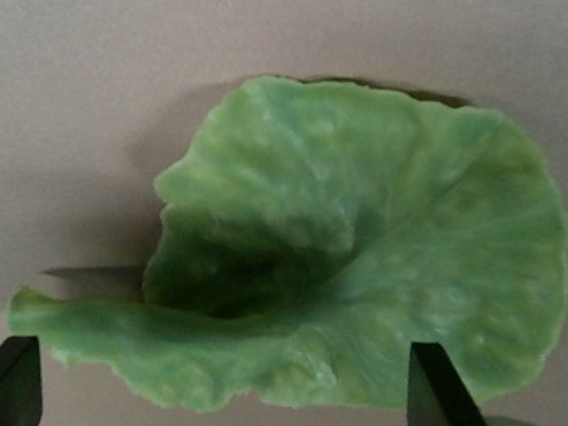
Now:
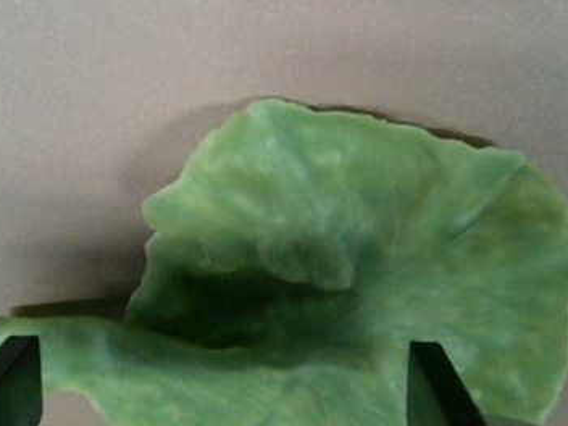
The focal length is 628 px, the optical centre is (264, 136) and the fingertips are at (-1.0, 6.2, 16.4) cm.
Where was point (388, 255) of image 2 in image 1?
[383, 215]
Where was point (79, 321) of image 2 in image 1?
[94, 304]
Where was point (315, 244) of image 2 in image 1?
[316, 210]
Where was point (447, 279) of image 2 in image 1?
[442, 235]
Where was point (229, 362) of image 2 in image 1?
[242, 326]
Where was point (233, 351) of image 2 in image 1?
[245, 317]
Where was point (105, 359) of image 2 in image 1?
[123, 333]
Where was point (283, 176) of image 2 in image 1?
[281, 147]
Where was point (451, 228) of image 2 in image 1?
[438, 185]
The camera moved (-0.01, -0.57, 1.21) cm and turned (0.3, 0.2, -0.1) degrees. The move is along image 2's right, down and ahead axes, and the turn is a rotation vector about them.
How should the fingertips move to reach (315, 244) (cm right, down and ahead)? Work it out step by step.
Match in image 1: (316, 210)
Lens distortion: small
With the camera's turn undone = (316, 210) rotated by (-0.3, -0.2, 0.1) degrees = (314, 213)
Shift in y = 213 - 244 = -31 px
Pixels from centre = 213 - 136 = 77 px
Depth = (focal length * move down - pixels from centre * move ahead) / shift = (628 * (-0.57) - 77 * 1.21) / (-31) = (-357.96 - 93.17) / (-31) = -451.13 / (-31) = 14.6 cm
Right of the camera = (x - centre x) * depth / focal length = (315 - 264) * 14.6 / 628 = 1.2 cm
Down from the camera = (y - centre y) * depth / focal length = (244 - 136) * 14.6 / 628 = 2.5 cm
Offset = (right, down, depth) - fingertips = (1.2, 2.5, 14.6) - (-1.0, 6.2, 16.4) = (2.2, -3.7, -1.8) cm
Would closing now pinch that exact spot? no
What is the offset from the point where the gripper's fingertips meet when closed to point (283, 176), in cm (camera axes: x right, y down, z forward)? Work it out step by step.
Match in image 1: (281, 147)
Lens distortion: small
With the camera's turn undone = (281, 147) rotated by (-0.3, -0.2, 0.1) degrees = (279, 150)
Shift in y = 150 - 176 = -26 px
Pixels from centre = 150 - 136 = 14 px
Depth = (focal length * move down - pixels from centre * move ahead) / shift = (628 * (-0.57) - 14 * 1.21) / (-26) = (-357.96 - 16.94) / (-26) = -374.9 / (-26) = 14.4 cm
Right of the camera = (x - centre x) * depth / focal length = (283 - 264) * 14.4 / 628 = 0.4 cm
Down from the camera = (y - centre y) * depth / focal length = (176 - 136) * 14.4 / 628 = 0.9 cm
Offset = (right, down, depth) - fingertips = (0.4, 0.9, 14.4) - (-1.0, 6.2, 16.4) = (1.4, -5.3, -2.0) cm
Would closing now pinch that exact spot? no
